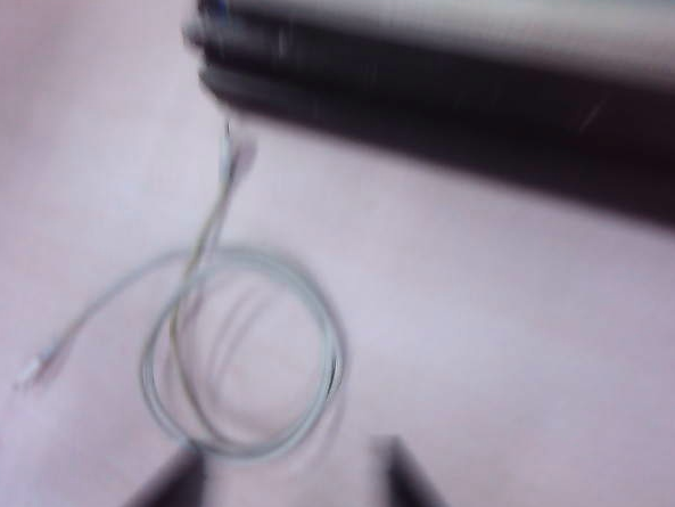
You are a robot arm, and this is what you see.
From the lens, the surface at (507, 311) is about 211mm away.
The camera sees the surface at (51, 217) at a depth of 321mm.
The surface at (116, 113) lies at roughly 321mm from the camera.
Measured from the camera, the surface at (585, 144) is 185mm away.
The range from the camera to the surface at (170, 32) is 320mm.
